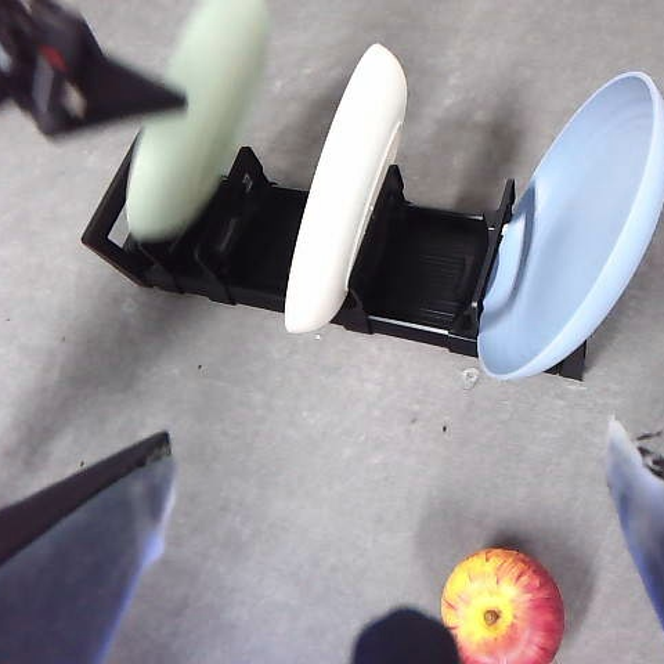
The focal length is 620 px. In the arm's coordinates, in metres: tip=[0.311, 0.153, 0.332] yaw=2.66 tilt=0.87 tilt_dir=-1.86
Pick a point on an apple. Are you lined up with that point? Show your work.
Apple: pixel (501, 598)
Going straight down, the gripper lands at: (486, 578)
Gap right in the picture ≈ 0.007 m
Gap up in the picture ≈ -0.010 m
Picture right, in the arm's axes = (cos(yaw), sin(yaw)) = (cos(2.66), sin(2.66)) = (-0.886, 0.463)
Picture up, in the arm's axes = (-sin(yaw), cos(yaw)) = (-0.463, -0.886)
Move = gap right · picture right + gap up · picture up = 0.007 · (-0.886, 0.463) + (-0.010) · (-0.463, -0.886) = (-0.002, 0.012) m
New position = tip + move = (0.311, 0.153) + (-0.002, 0.012) = (0.309, 0.165) m
Length of the move = √((-0.002)² + 0.012²) = 0.012 m
Lined up (within 0.02 m)? 0.012 < 0.02, so yes
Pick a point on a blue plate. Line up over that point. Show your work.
Blue plate: pixel (581, 228)
Going straight down, the gripper lands at: (486, 578)
Gap right in the picture ≈ 0.075 m
Gap up in the picture ≈ 0.210 m
Picture right, in the arm's axes = (cos(yaw), sin(yaw)) = (cos(2.66), sin(2.66)) = (-0.886, 0.463)
Picture up, in the arm's axes = (-sin(yaw), cos(yaw)) = (-0.463, -0.886)
Move = gap right · picture right + gap up · picture up = 0.075 · (-0.886, 0.463) + 0.210 · (-0.463, -0.886) = (-0.164, -0.151) m
New position = tip + move = (0.311, 0.153) + (-0.164, -0.151) = (0.147, 0.002) m
Length of the move = √((-0.164)² + (-0.151)²) = 0.223 m
Lined up before the move (within 0.02 m)? 0.223 ≥ 0.02, so no
